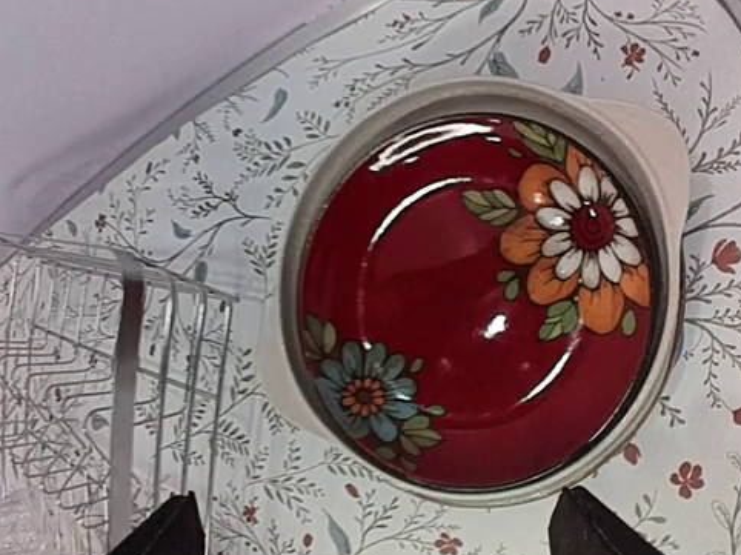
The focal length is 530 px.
Prompt: If the gripper were moved 200 millimetres forward, would its fingertips pass beyond the dish rack @ [88, 349]? True or false?
Response: False

Prompt: The red plate @ [475, 294] stays put; if you carried the dish rack @ [88, 349] there, would you move it right or left across the image?
Response: right

Prompt: If we drive the gripper forward 300 millimetres, do the fingertips stop short of the point where they'd be even with the red plate @ [475, 294]? True or false?
Response: False

